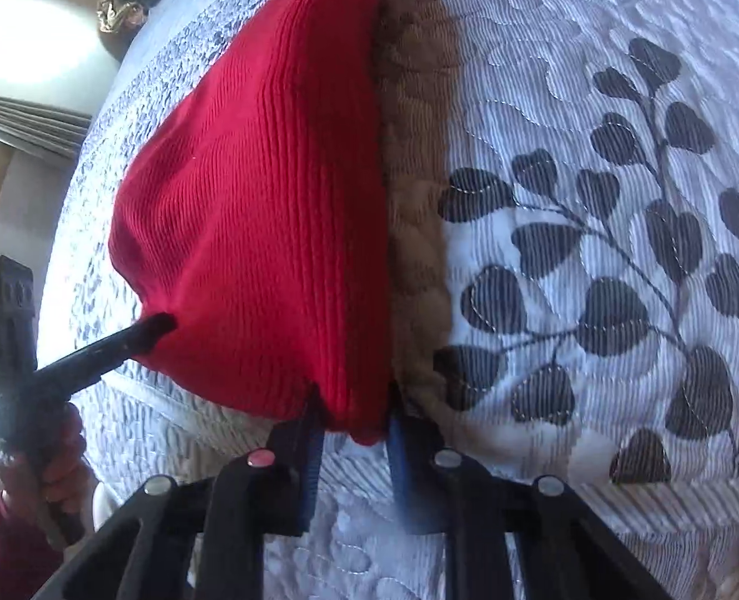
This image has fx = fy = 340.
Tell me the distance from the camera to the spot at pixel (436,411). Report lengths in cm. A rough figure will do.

11 cm

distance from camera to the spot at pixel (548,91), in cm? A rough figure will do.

10 cm

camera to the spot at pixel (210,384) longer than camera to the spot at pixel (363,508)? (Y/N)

Y

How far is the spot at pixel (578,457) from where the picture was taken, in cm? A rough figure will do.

9 cm

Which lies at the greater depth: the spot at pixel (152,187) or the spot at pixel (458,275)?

The spot at pixel (152,187)

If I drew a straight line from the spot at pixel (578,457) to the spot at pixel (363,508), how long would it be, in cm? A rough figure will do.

9 cm

